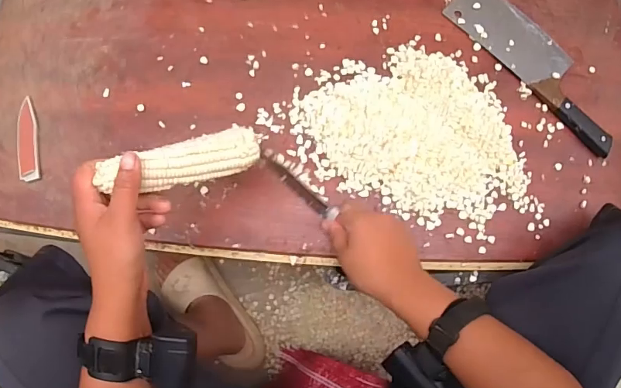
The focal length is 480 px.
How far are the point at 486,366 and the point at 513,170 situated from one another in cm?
26.5

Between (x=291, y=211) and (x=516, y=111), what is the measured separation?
0.311 metres

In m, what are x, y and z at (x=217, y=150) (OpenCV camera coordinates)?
(-0.083, -0.039, 0.418)

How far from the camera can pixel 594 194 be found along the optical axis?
543 mm

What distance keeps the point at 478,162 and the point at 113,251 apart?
16.29 inches

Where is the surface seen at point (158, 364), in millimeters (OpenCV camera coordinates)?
(-117, 139, 349)

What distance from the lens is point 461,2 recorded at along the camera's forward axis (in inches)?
22.80

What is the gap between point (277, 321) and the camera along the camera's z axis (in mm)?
786

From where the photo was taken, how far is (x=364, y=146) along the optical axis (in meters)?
0.542

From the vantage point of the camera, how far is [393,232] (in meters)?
0.479

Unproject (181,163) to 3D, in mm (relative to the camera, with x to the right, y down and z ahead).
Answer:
(-111, -25, 397)

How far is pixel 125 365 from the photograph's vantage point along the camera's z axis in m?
0.345

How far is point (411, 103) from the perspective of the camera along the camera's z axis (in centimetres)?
54.6

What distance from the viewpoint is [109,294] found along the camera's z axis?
0.339 meters

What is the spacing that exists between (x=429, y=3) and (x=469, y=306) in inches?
15.40

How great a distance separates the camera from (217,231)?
541 mm

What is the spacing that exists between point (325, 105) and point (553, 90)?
12.01 inches
